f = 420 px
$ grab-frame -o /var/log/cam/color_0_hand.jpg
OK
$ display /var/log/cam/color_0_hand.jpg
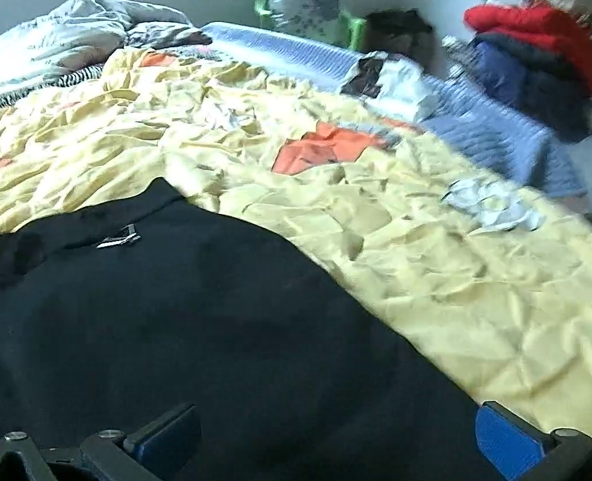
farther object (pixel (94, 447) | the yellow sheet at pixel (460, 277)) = the yellow sheet at pixel (460, 277)
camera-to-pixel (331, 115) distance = 563 mm
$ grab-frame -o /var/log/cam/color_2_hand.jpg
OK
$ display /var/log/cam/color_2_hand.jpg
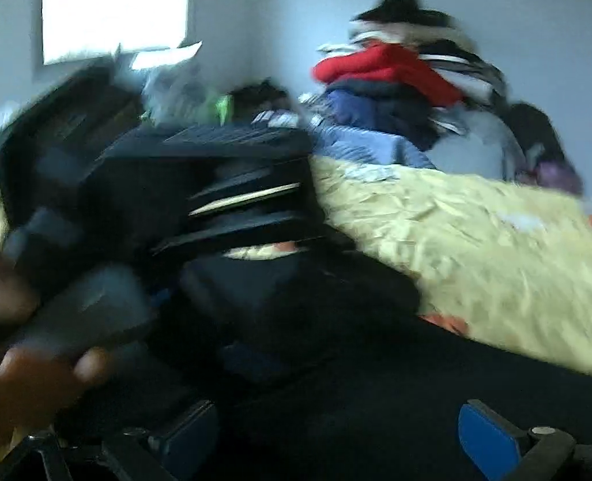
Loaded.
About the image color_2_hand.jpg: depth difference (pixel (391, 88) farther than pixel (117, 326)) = 1632 mm
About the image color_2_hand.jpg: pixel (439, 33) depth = 2020 mm
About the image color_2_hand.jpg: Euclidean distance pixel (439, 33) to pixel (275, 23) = 1337 mm
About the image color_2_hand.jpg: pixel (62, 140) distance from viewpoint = 159 mm
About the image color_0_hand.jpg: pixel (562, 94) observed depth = 1286 mm
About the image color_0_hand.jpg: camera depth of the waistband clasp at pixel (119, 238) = 283 mm
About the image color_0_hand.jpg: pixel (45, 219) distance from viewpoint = 298 mm
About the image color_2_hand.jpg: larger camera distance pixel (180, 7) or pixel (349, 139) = pixel (180, 7)
